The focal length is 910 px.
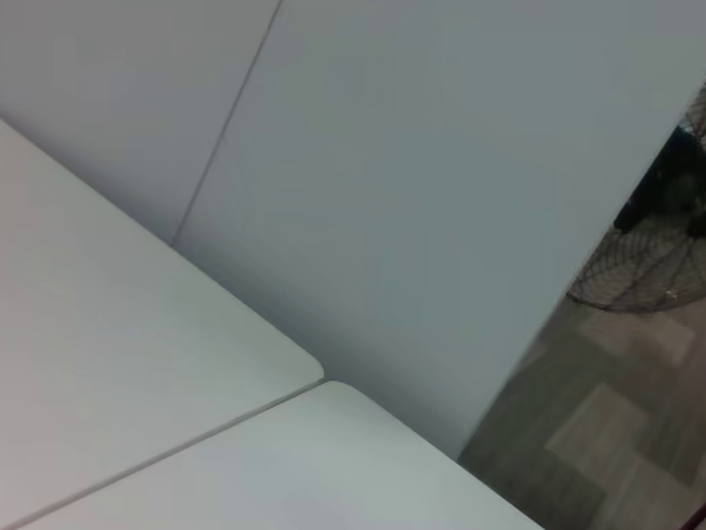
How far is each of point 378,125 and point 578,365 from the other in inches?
94.10

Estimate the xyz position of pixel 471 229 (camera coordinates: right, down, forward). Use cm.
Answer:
(10.7, -3.2, 82.9)

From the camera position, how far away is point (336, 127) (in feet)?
2.832

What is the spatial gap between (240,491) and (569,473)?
72.85 inches

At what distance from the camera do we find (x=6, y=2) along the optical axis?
3.229ft

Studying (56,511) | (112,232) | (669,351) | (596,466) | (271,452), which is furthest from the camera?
(669,351)

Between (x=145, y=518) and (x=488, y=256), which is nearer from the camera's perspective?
(x=145, y=518)

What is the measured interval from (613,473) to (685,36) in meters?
1.931

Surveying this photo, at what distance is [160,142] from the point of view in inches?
37.25

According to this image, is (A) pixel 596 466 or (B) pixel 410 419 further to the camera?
(A) pixel 596 466

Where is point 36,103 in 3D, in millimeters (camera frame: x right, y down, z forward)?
(-338, -173, 999)

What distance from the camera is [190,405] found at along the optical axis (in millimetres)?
714

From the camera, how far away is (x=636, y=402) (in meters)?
3.000

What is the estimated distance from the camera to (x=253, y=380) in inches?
31.28

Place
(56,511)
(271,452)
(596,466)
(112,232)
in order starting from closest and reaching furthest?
(56,511)
(271,452)
(112,232)
(596,466)

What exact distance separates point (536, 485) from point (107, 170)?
1552 millimetres

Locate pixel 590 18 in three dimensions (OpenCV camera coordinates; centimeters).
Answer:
(19.4, -20.0, 76.2)

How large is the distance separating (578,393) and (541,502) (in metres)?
0.761

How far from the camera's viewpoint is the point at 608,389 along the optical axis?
300.1 cm

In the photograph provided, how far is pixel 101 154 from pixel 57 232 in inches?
5.76

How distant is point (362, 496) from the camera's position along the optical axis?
0.717 metres

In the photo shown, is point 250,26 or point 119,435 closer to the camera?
point 119,435

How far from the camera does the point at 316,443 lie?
2.478ft
